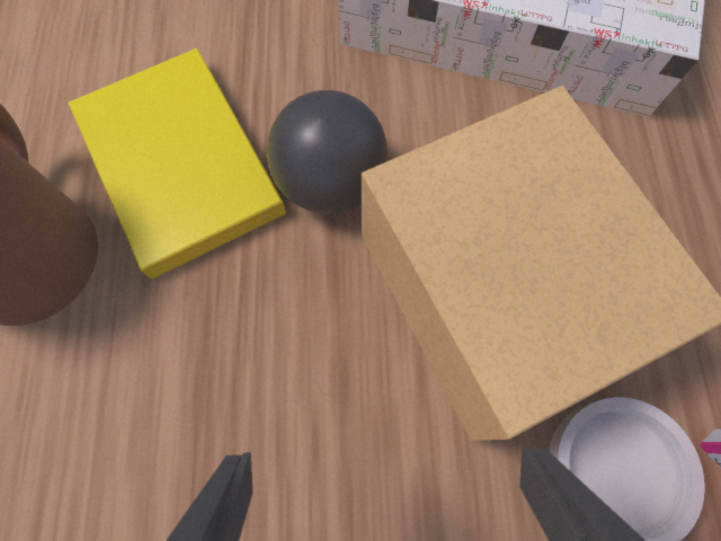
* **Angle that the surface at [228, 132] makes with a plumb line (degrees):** 90
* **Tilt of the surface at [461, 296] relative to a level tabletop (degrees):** 0
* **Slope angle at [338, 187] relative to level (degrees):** 64
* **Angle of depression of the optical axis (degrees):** 71
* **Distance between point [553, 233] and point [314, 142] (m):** 0.106
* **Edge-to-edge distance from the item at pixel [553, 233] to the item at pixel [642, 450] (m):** 0.009
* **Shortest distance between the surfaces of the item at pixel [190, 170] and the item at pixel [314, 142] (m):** 0.004
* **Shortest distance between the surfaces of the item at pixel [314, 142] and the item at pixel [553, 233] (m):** 0.006
